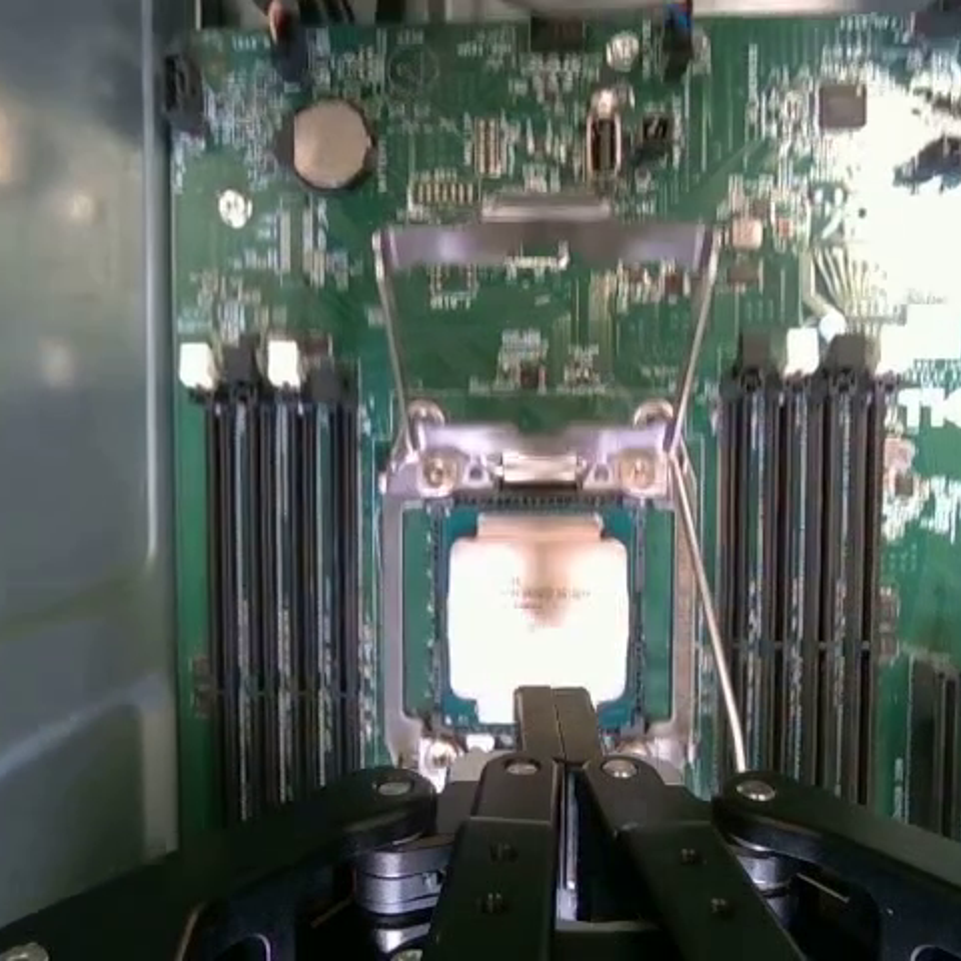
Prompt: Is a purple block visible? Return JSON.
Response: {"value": false}

Prompt: Where in the image can you see the green board? Return JSON.
Response: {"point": [449, 81]}

Prompt: Give a pixel on the coin battery, and its distance along the optical axis in centimeters. Return JSON.
Response: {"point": [329, 141], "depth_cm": 18.6}

